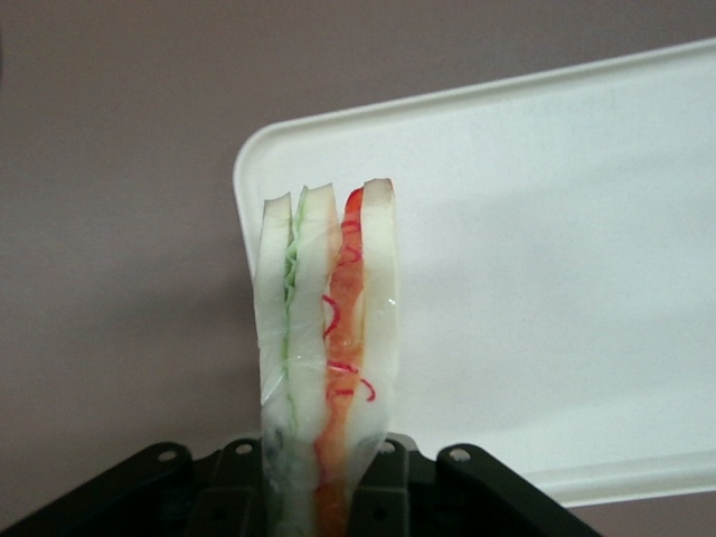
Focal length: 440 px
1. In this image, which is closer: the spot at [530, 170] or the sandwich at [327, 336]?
sandwich at [327, 336]
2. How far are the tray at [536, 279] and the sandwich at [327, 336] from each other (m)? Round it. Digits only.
0.20
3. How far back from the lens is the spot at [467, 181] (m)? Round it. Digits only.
0.27
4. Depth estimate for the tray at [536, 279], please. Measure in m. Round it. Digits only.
0.27
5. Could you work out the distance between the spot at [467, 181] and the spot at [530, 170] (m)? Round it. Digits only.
0.04
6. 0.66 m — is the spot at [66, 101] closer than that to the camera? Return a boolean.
true
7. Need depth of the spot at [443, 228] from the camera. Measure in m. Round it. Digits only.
0.27
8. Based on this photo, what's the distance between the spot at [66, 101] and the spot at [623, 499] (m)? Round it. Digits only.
0.45
